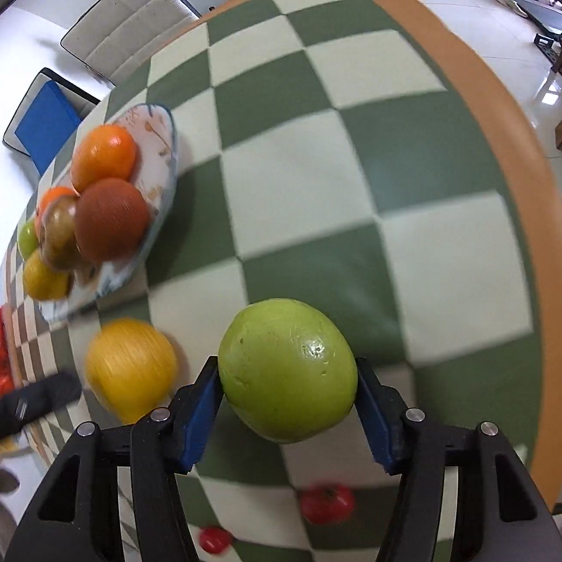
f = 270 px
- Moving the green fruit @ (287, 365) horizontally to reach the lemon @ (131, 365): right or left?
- left
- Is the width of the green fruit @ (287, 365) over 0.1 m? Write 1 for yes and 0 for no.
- 0
